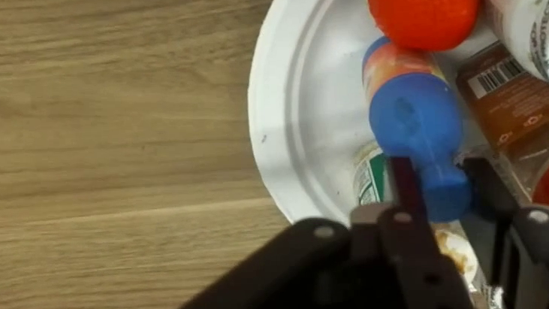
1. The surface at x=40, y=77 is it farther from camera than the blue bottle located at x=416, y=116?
yes
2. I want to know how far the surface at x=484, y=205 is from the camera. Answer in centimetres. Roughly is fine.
around 14 centimetres
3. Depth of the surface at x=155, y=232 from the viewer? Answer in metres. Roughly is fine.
around 0.31 metres
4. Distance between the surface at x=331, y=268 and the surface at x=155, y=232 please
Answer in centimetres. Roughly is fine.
around 21 centimetres
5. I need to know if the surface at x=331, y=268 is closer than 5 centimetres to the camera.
no
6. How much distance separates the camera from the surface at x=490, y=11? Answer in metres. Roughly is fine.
around 0.19 metres
